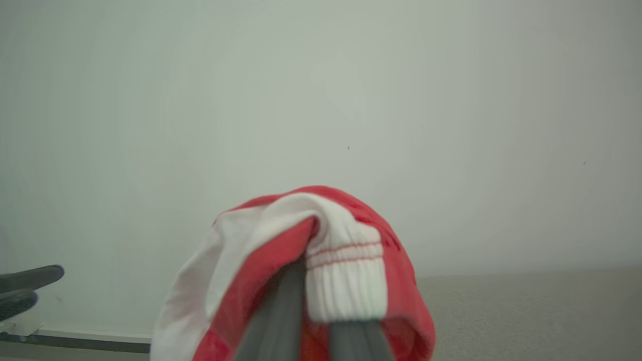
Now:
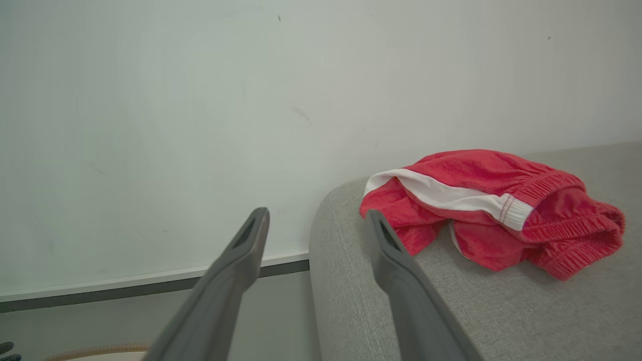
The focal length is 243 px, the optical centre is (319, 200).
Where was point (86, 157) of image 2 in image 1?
[190, 236]
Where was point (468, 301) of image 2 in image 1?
out of view
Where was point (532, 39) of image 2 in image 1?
[567, 162]
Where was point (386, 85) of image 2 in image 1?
[430, 198]
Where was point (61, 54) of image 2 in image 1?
[193, 167]
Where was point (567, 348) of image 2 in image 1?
out of view
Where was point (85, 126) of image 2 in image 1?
[196, 215]
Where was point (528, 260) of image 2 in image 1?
out of view
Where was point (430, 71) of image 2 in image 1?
[470, 188]
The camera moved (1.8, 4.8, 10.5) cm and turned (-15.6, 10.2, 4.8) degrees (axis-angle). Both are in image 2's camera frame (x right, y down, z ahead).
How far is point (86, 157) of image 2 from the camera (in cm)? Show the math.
In image 1: (190, 236)
Lens distortion: too large to triangulate
Estimated depth ≈ 46.7 cm
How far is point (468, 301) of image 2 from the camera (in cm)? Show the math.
In image 1: out of view, so can't triangulate
Estimated depth ≈ 19.8 cm
